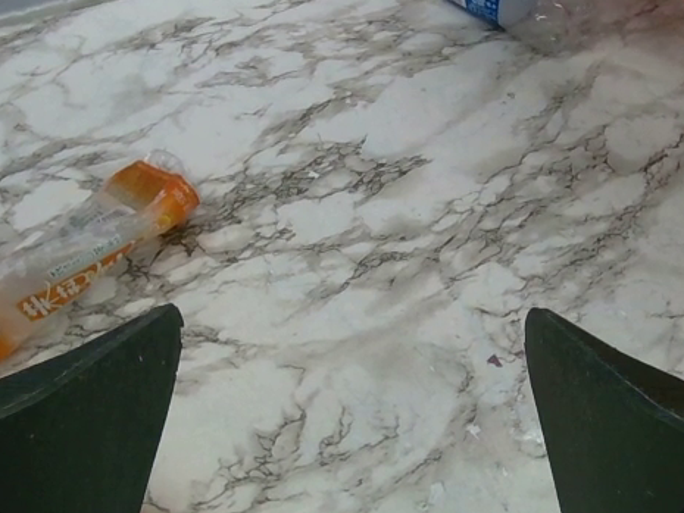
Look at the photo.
- between point 486,215 and point 571,465 which is further from camera
Reply in plain English.
- Point 486,215 is further away.
- At what distance from the camera does point 134,497 appear? Reply in plain English.
- Approximately 12.4 cm.
- Distance of point 87,407 from the lens? Reply in plain English.
- It's about 10.4 cm away.
- How far off is point 417,146 from whoever took this picture? Reply in plain English.
- 45.7 cm from the camera.
